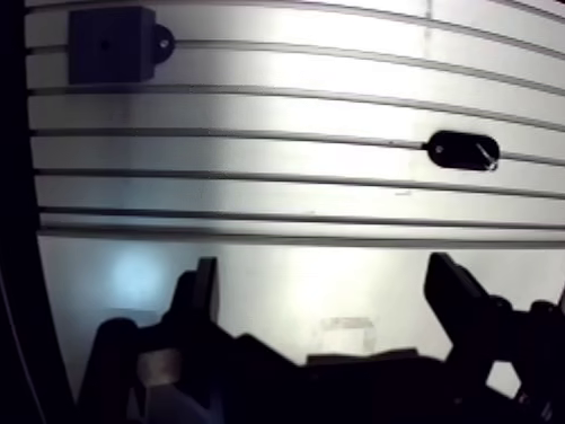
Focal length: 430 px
Depth order question: does point (271, 277) come after point (187, 28) going away from the camera? True or false?
True
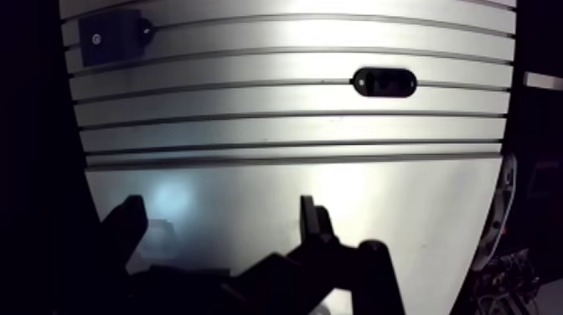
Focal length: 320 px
Depth order question: does point (484, 225) come after point (381, 86) going away from the camera? True or false?
True
